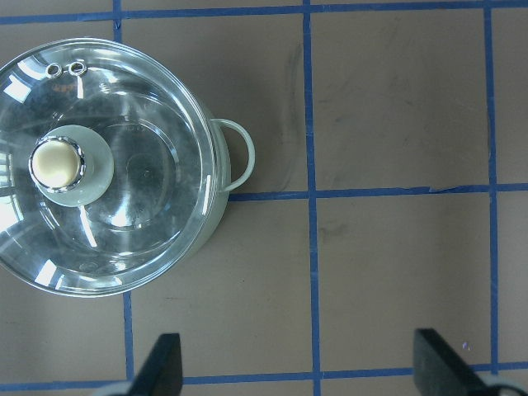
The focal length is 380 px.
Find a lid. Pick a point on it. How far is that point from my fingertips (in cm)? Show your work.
Where the fingertips would meet: pixel (294, 338), depth ~ 16.0 cm
Lid: pixel (149, 190), depth ~ 44.7 cm
Ahead = object depth - fingertip depth = 44.7 - 16.0 = 28.7 cm
Right of the fingertips ~ -15.0 cm
Down from the fingertips ~ -6.6 cm
Total distance = sqrt(ahead**2 + right**2 + down**2) = sqrt(28.7**2 + (-15.0)**2 + (-6.6)**2) = 33.0 cm
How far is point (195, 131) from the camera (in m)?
0.365
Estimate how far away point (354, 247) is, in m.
0.496
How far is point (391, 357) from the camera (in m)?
0.499
